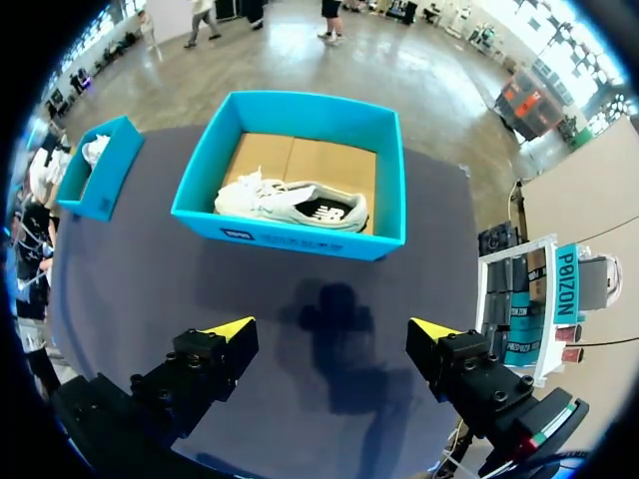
Question: In three-dimensional space, how far apart are the surface at (270, 392) and the surface at (500, 206), in cm? Leave out the unit.
Answer: 231.7

Question: Give the depth of the surface at (408, 417) relative to the camera. (in cm) Leave out the unit.
Answer: 35.4

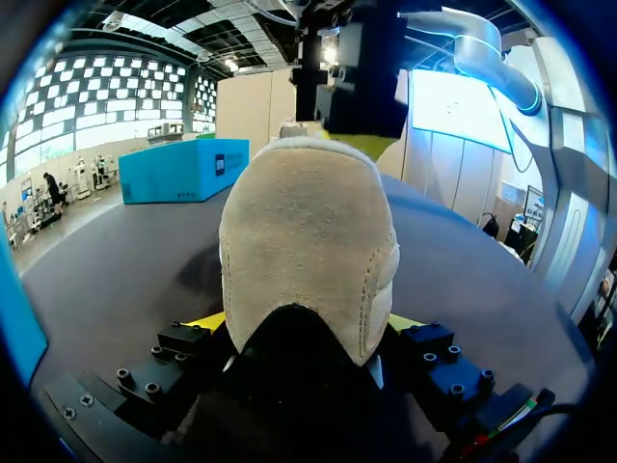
Question: In three-dimensional space, how far apart are the surface at (255, 172) and the surface at (434, 216), in cm? Leave out the unit.
Answer: 45.0

Question: Give the depth of the surface at (434, 216) relative to the camera. (in cm) Leave out the unit.
Answer: 39.6

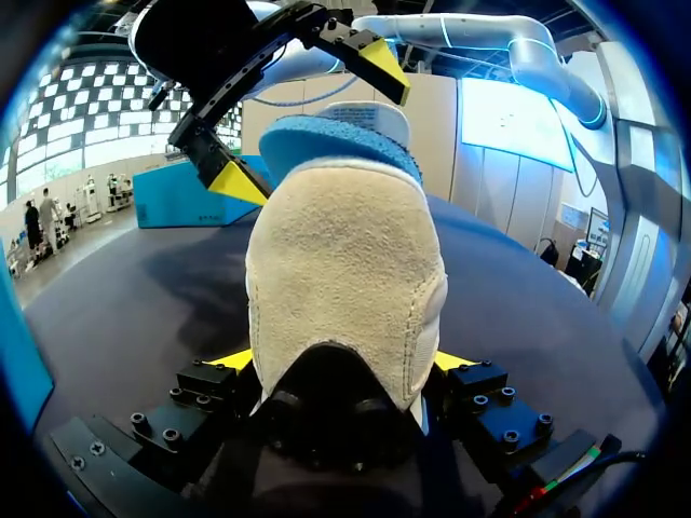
Question: In three-dimensional space, how far apart are the surface at (217, 391) and the surface at (517, 319), in cm? Leave out the unit.
Answer: 24.9

Question: Give the depth of the surface at (462, 205) relative to the camera. (in cm) Leave out the unit.
Answer: 198.8

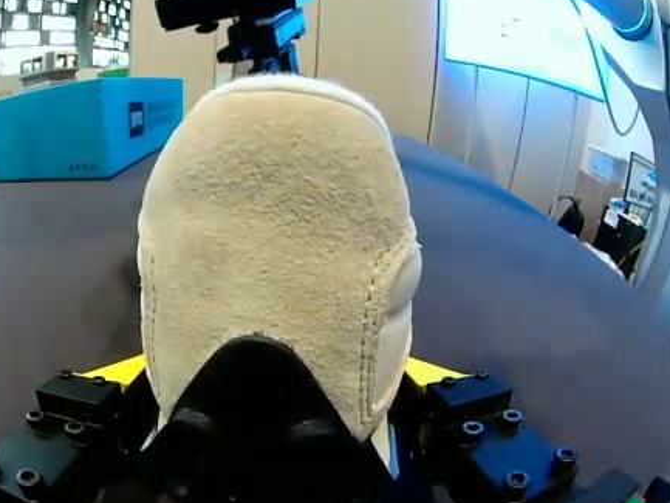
Question: In three-dimensional space, how far apart are the surface at (529, 396) and the surface at (539, 115), in cm? Leave out the unit.
Answer: 267.5

Question: Give the depth of the surface at (84, 155) relative to the camera. (in cm) Leave out the unit.
Answer: 32.9

